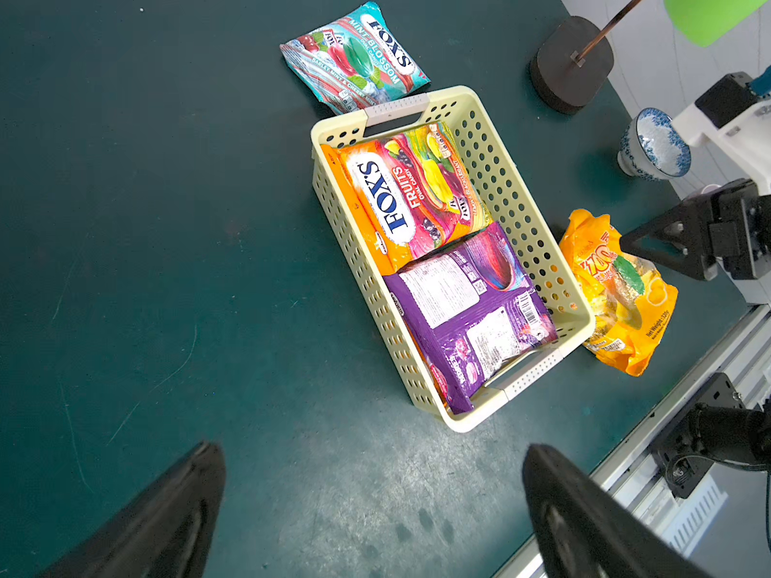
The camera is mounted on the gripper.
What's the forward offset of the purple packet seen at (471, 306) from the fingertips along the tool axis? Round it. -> 21 cm.
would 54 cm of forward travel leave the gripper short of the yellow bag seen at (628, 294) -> No.
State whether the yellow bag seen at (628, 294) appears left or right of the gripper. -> Right.
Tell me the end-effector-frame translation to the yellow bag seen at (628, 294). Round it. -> Right 32 cm, down 11 cm, forward 29 cm.
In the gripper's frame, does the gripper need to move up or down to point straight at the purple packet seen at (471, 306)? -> Down.
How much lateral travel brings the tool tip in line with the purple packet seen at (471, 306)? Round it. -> Right 9 cm.
